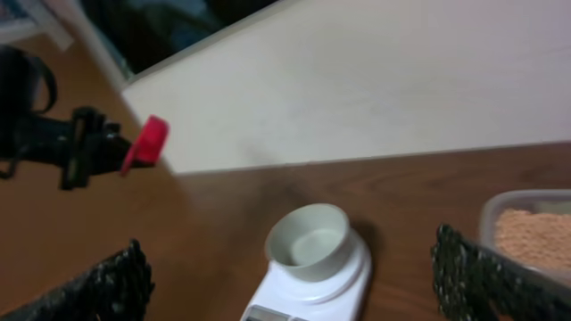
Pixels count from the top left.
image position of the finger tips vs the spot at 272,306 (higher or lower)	higher
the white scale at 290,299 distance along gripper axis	206mm
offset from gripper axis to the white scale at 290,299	right 9mm, then down 265mm
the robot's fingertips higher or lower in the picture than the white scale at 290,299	higher
